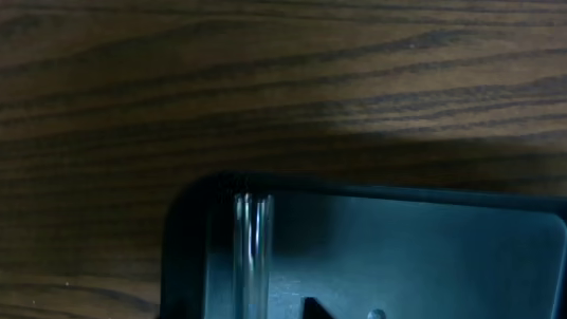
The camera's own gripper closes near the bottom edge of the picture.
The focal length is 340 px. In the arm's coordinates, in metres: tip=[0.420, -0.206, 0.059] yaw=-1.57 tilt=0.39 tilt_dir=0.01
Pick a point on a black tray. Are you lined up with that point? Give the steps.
Black tray: pixel (441, 263)
Where the gripper would land: (246, 258)
Offset right in the image ~ 0.092 m
Offset up in the image ~ 0.000 m
Image right, in the arm's axes = (cos(yaw), sin(yaw)) = (cos(-1.57), sin(-1.57)) = (0.001, -1.000)
Image up, in the arm's axes = (-sin(yaw), cos(yaw)) = (1.000, 0.001)
Move = offset right * image right + offset up * image up = 0.092 * (0.001, -1.000) + 0.000 * (1.000, 0.001) = (0.000, -0.092) m
Target = tip + move = (0.420, -0.206) + (0.000, -0.092) = (0.420, -0.298) m
Length of the move = sqrt(0.000**2 + (-0.092)**2) = 0.092 m
Lined up (within 0.02 m)? 0.092 >= 0.02, so no
